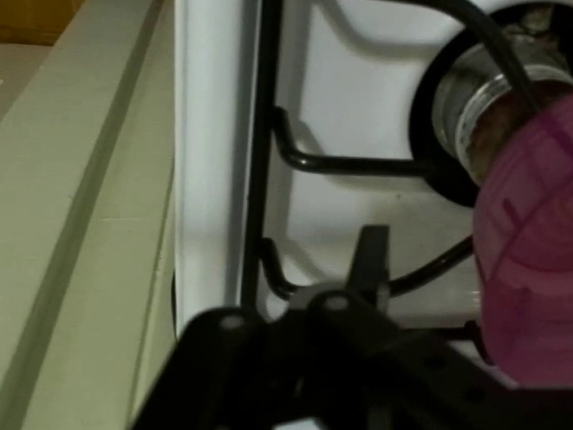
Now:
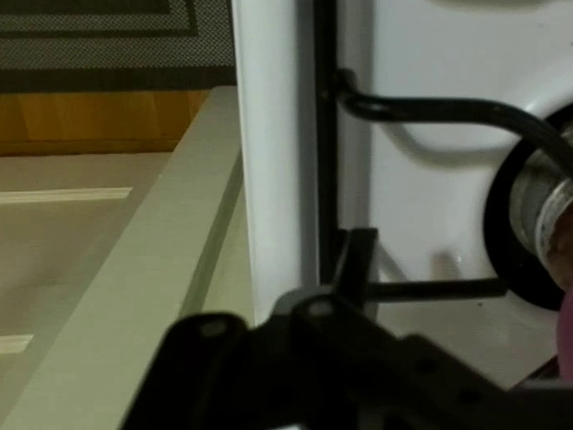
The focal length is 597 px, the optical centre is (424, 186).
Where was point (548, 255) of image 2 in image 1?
[467, 150]
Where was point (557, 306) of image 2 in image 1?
[467, 203]
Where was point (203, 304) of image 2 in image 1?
[96, 198]
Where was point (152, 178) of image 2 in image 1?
[30, 71]
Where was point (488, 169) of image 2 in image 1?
[419, 65]
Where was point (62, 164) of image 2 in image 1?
out of view
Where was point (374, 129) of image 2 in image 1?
[314, 11]
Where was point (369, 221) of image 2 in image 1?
[301, 105]
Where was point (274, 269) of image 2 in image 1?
[206, 142]
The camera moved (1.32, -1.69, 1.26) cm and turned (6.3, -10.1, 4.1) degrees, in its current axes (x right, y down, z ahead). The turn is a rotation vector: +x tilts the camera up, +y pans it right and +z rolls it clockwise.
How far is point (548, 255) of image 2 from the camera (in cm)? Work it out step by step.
Same point in image 1: (467, 150)
Lens distortion: small
With the camera's turn undone = (467, 150) rotated by (-6.3, 10.1, -4.1) degrees = (575, 209)
Shift in y = 209 - 255 = -46 px
Pixels from centre = 209 - 186 = 23 px
Depth = (focal length · move down - pixels from centre · move ahead) / shift = (597 · (-1.69) - 23 · 1.26) / (-46) = (-1008.93 - 28.98) / (-46) = -1037.91 / (-46) = 22.6 cm
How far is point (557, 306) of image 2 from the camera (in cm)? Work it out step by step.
Same point in image 1: (467, 203)
Lens distortion: small
With the camera's turn undone = (467, 203) rotated by (-6.3, 10.1, -4.1) degrees = (580, 264)
Shift in y = 264 - 306 = -42 px
Pixels from centre = 264 - 186 = 78 px
Depth = (focal length · move down - pixels from centre · move ahead) / shift = (597 · (-1.69) - 78 · 1.26) / (-42) = (-1008.93 - 98.28) / (-42) = -1107.21 / (-42) = 26.4 cm
